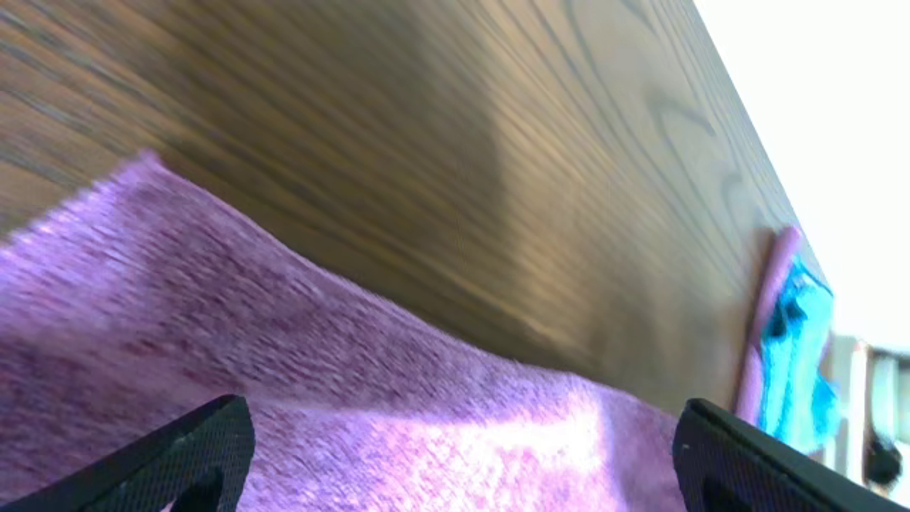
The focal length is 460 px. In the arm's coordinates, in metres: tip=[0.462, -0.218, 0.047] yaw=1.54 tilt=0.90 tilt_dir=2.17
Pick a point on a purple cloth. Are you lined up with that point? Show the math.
Purple cloth: at (168, 312)
Where the gripper would land if lowered straight down: (323, 376)
Error right in the picture ~ -0.040 m
Error up in the picture ~ 0.021 m
Picture right, in the arm's axes = (cos(yaw), sin(yaw)) = (cos(1.54), sin(1.54)) = (0.031, 1.000)
Picture up, in the arm's axes = (-sin(yaw), cos(yaw)) = (-1.000, 0.031)
Move = error right * picture right + error up * picture up = -0.040 * (0.031, 1.000) + 0.021 * (-1.000, 0.031) = (-0.022, -0.039) m
New position = tip + move = (0.462, -0.218) + (-0.022, -0.039) = (0.440, -0.257) m
Length of the move = sqrt((-0.022)**2 + (-0.039)**2) = 0.045 m
Lined up (within 0.02 m)? 0.045 >= 0.02, so no
